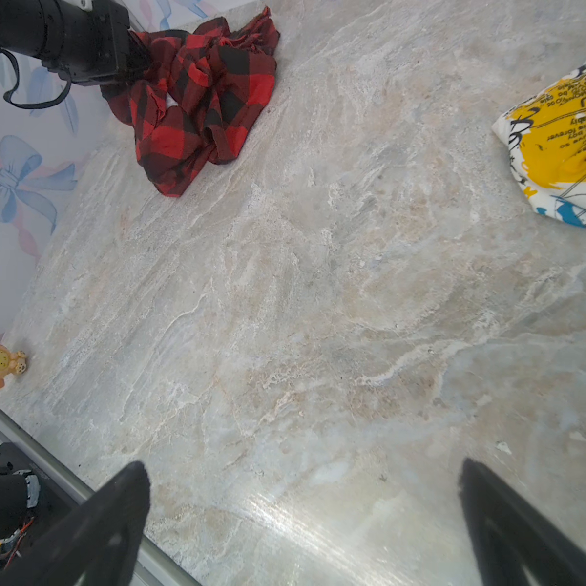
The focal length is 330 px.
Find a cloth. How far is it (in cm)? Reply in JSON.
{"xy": [211, 70], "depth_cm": 42.4}
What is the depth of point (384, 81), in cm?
37.7
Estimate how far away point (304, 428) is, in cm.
28.5
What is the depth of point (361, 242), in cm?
32.1
